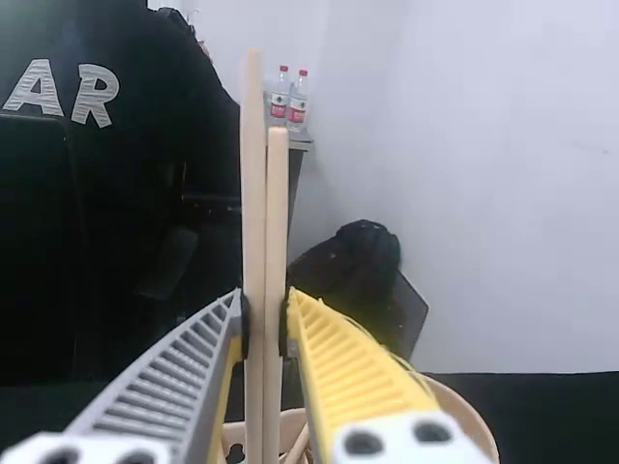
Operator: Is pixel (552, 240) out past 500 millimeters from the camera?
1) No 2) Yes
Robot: 2) Yes
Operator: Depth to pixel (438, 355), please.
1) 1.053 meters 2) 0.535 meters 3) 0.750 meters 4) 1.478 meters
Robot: 1) 1.053 meters
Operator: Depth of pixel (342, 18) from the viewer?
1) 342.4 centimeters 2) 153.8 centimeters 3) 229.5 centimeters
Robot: 2) 153.8 centimeters
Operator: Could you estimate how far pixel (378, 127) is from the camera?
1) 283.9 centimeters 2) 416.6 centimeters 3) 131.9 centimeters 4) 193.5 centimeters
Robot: 3) 131.9 centimeters
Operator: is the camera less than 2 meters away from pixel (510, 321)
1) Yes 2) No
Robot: 1) Yes
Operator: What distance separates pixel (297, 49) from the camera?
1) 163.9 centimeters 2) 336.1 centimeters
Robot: 1) 163.9 centimeters
